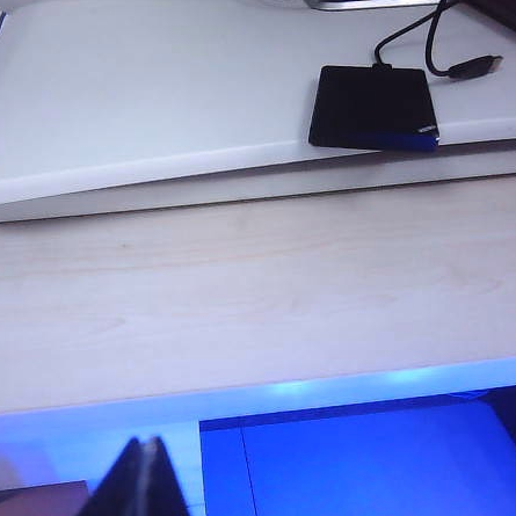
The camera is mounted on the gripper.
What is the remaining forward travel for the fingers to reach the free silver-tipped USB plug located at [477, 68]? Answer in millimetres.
roughly 371 millimetres
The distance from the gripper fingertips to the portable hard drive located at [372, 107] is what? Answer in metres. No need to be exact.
roughly 0.32 metres
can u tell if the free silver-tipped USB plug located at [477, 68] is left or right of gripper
right
